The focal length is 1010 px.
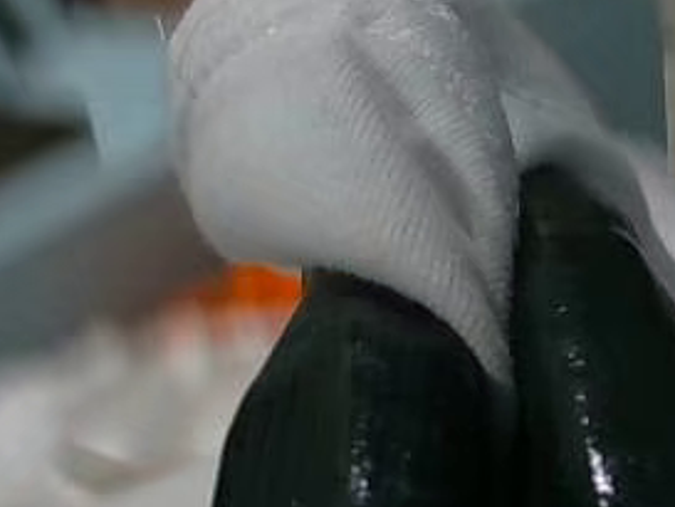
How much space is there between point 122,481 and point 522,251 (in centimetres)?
23.8

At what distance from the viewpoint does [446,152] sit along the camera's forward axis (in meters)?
0.073

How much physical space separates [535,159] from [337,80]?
0.016m

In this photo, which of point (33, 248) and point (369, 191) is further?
point (33, 248)

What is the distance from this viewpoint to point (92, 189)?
384mm

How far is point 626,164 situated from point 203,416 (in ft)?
0.752

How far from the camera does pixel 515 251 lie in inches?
2.74

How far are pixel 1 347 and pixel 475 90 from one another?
34.4 centimetres

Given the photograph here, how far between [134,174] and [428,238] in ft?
1.079

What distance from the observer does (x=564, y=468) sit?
60 millimetres

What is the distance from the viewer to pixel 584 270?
0.215ft

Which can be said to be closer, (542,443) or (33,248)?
(542,443)

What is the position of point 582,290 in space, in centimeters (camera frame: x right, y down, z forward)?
(1.6, 0.2, 6.5)

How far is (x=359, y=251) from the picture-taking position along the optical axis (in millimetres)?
68

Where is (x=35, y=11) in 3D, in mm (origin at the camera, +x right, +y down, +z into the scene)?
(-355, -286, 1185)

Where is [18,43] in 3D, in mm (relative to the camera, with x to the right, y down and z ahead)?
(-374, -248, 1188)

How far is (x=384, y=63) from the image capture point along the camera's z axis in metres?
0.078

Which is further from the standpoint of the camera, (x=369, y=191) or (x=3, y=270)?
(x=3, y=270)

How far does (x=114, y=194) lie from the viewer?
38.4 centimetres

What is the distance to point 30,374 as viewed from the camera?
0.388 metres

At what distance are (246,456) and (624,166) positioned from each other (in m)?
0.044
